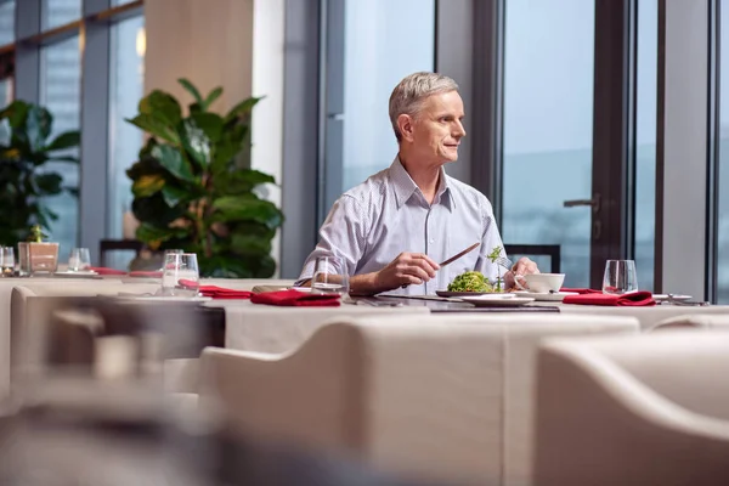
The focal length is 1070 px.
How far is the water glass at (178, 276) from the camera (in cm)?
256.1
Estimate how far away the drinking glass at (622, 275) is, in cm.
284.8
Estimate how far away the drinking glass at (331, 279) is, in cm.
253.5
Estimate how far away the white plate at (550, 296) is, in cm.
282.2
